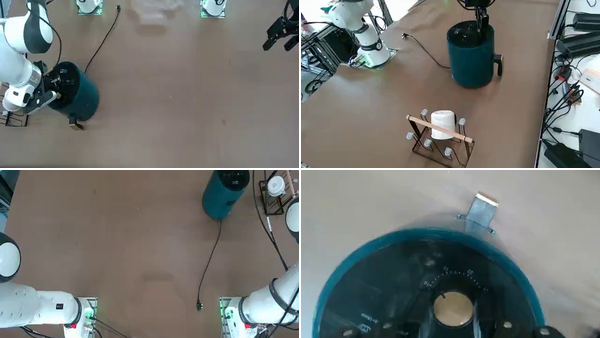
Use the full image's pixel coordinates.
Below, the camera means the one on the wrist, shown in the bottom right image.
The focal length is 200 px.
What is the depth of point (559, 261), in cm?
43.1
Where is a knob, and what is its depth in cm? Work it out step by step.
Pixel: (452, 308)
Edge pixels: (453, 291), (453, 326)
Apparent size = 326 − 291 = 35 px
Real size ≈ 2.7 cm
Distance = focal length × real size / apparent size = 200 × 2.7 / 35 = 15.4 cm
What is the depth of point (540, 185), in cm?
41.1
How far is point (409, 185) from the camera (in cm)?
41.5
